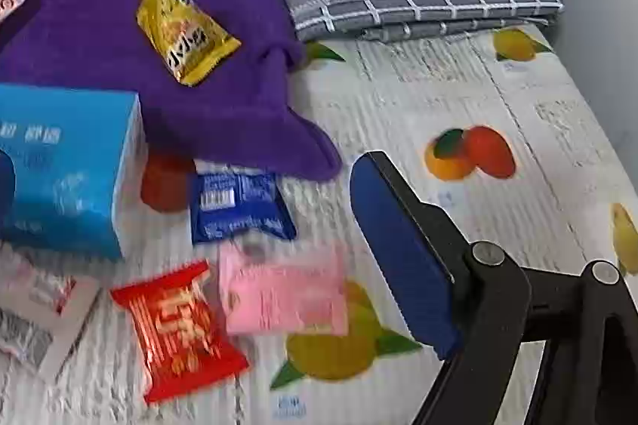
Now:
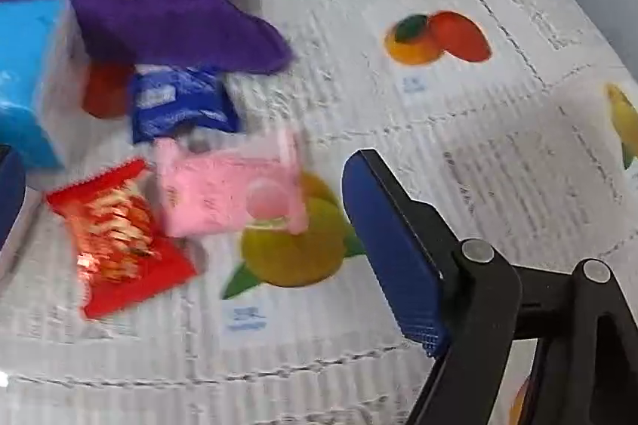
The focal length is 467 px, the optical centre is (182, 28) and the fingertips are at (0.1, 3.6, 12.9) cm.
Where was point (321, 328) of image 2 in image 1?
[352, 416]
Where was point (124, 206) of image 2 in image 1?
[189, 308]
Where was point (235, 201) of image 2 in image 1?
[287, 307]
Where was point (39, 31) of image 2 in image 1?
[113, 130]
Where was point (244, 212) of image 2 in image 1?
[295, 317]
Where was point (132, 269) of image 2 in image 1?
[194, 364]
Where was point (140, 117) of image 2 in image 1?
[202, 219]
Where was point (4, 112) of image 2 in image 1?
[80, 213]
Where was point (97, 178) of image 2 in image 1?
[162, 277]
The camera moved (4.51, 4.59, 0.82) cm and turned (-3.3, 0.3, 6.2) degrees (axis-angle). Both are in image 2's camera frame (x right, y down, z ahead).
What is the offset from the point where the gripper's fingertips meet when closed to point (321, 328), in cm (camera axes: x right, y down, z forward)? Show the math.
Match in image 1: (352, 416)
Lens distortion: too large to triangulate
Depth: about 17.0 cm
Right of the camera: about 6.2 cm
Down from the camera: about 13.4 cm
Offset = (right, down, depth) - fingertips = (6.2, 13.4, 17.0) - (0.1, 3.6, 12.9) = (6.1, 9.8, 4.1) cm
Would closing now pinch that exact spot? no
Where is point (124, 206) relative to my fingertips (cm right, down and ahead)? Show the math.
Match in image 1: (189, 308)
Lens distortion: too large to triangulate
Depth: about 21.0 cm
Right of the camera: about -2.8 cm
Down from the camera: about 8.5 cm
Offset = (right, down, depth) - fingertips = (-2.8, 8.5, 21.0) - (0.1, 3.6, 12.9) = (-2.9, 4.9, 8.1) cm
Would closing now pinch that exact spot? no
